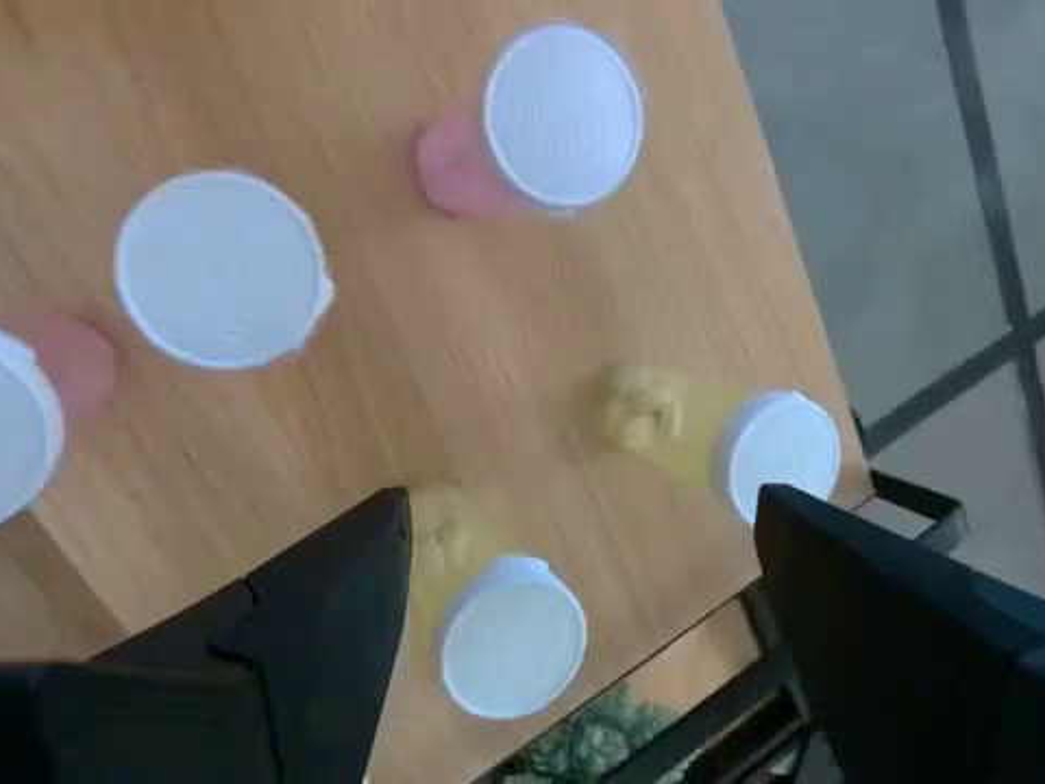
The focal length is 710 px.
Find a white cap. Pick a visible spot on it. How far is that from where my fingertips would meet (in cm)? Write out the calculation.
Where the fingertips would meet: at (596, 517), depth ≈ 10.9 cm
White cap: at (225, 292), depth ≈ 9.4 cm
Forward = object depth - fingertip depth = 9.4 - 10.9 = -1.5 cm
Right of the fingertips ≈ -5.1 cm
Down from the fingertips ≈ -3.2 cm
Distance = √(forward² + right² + down²) = √((-1.5)² + (-5.1)² + (-3.2)²) = 6.2 cm
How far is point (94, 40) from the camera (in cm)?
13.3
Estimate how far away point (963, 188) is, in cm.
155.2
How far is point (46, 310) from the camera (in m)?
0.14
